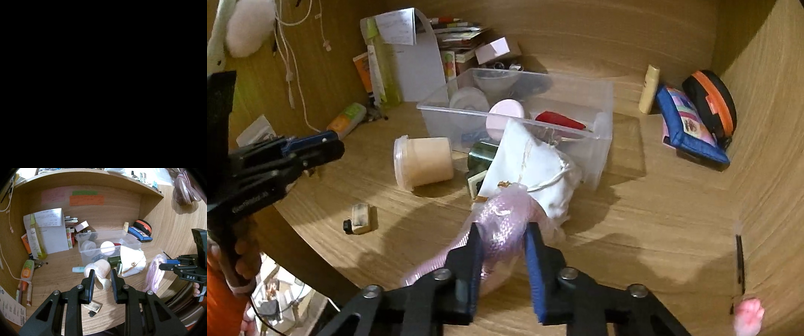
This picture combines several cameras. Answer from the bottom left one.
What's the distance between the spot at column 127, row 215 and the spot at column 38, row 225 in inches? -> roughly 22.6 inches
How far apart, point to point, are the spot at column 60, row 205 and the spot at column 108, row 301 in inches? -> roughly 19.6 inches
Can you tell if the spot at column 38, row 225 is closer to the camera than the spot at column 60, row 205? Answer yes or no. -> yes
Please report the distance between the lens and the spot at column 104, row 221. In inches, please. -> roughly 20.0 inches
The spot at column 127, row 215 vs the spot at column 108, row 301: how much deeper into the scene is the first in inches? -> roughly 14.0 inches
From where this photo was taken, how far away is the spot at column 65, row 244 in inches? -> roughly 14.2 inches
